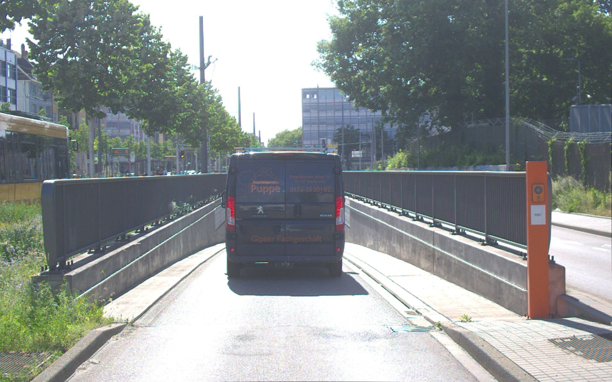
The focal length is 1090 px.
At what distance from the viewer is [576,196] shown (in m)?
38.2

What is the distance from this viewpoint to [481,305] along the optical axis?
540 inches

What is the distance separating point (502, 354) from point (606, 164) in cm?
3058

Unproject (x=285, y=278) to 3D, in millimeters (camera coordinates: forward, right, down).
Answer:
(19183, -325, 1601)

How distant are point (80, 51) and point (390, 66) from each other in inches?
2044

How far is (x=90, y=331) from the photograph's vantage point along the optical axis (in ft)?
33.6

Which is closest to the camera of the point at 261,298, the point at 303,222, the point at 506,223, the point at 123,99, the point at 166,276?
the point at 506,223

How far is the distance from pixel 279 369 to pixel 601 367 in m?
2.59

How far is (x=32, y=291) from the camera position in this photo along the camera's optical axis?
1067 cm

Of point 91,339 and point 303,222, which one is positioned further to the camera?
point 303,222

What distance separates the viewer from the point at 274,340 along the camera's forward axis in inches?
427

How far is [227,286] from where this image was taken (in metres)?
17.5

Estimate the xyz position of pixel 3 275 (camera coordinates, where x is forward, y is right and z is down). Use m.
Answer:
(12.13, -3.33, 0.98)

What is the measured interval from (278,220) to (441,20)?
1973 inches

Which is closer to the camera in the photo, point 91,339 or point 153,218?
point 91,339

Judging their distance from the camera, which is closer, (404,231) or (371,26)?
(404,231)

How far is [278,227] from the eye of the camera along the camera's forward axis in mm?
17803

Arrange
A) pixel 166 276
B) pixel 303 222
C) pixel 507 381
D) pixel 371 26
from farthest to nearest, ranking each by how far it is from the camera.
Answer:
pixel 371 26 > pixel 166 276 > pixel 303 222 > pixel 507 381

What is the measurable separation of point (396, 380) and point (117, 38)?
15.9 meters

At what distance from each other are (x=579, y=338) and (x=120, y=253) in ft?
24.7

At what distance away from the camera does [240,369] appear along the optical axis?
9167 mm

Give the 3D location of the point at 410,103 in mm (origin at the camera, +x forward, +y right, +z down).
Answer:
(68935, 6688, -5242)

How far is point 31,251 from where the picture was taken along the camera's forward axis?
591 inches
